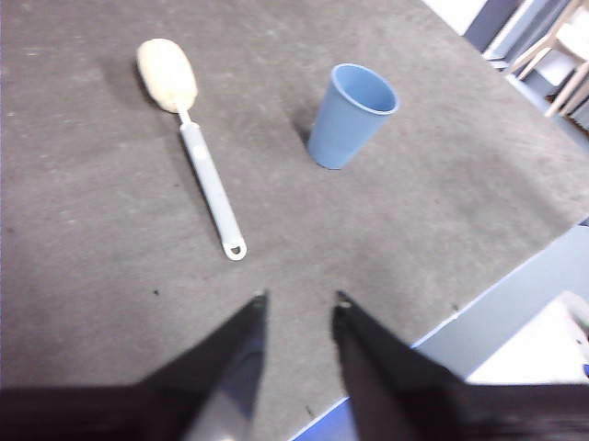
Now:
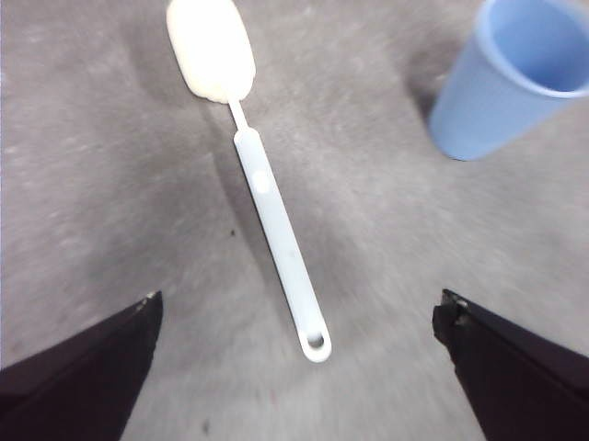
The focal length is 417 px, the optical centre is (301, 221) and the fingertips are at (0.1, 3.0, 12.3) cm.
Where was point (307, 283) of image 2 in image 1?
[230, 214]
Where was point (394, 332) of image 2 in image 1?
[286, 252]
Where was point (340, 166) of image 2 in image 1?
[251, 159]
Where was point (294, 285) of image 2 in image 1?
[220, 214]
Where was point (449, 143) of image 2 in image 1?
[320, 155]
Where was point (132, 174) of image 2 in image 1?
[103, 141]
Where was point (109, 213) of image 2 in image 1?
[86, 161]
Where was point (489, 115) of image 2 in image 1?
[341, 129]
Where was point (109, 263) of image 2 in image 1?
[86, 189]
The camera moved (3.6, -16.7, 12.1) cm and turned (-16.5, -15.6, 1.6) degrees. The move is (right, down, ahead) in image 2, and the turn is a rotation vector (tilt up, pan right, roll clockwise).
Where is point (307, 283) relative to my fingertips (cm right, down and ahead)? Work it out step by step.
Same point in image 1: (230, 214)
Lens distortion: small
Corrected for the turn = (230, 214) rotated by (16.5, 15.6, -1.6) degrees = (343, 90)
Shift in y = 90 - 283 = -193 px
Pixels from centre = 90 - 221 = -131 px
Depth = (focal length * move down - pixels from centre * move ahead) / shift = (417 * (-16.7) - (-131) * 12.1) / (-193) = (-6963.9 - (-1585.1)) / (-193) = -5378.8 / (-193) = 27.9 cm
Right of the camera = (x - centre x) * depth / focal length = (307 - 301) * 27.9 / 417 = 0.4 cm
Down from the camera = (y - centre y) * depth / focal length = (283 - 221) * 27.9 / 417 = 4.1 cm
Offset = (right, down, depth) - fingertips = (0.4, 4.1, 27.9) - (0.1, 3.0, 12.3) = (0.3, 1.1, 15.6) cm
Would closing now pinch that exact spot? no
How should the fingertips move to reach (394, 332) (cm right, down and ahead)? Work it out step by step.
Same point in image 1: (286, 252)
Lens distortion: small
Corrected for the turn = (286, 252) rotated by (16.5, 15.6, -1.6) degrees = (402, 128)
Shift in y = 128 - 332 = -204 px
Pixels from centre = 128 - 221 = -93 px
Depth = (focal length * move down - pixels from centre * move ahead) / shift = (417 * (-16.7) - (-93) * 12.1) / (-204) = (-6963.9 - (-1125.3)) / (-204) = -5838.6 / (-204) = 28.6 cm
Right of the camera = (x - centre x) * depth / focal length = (394 - 301) * 28.6 / 417 = 6.4 cm
Down from the camera = (y - centre y) * depth / focal length = (332 - 221) * 28.6 / 417 = 7.6 cm
Offset = (right, down, depth) - fingertips = (6.4, 7.6, 28.6) - (0.1, 3.0, 12.3) = (6.3, 4.6, 16.3) cm
Would closing now pinch that exact spot? no
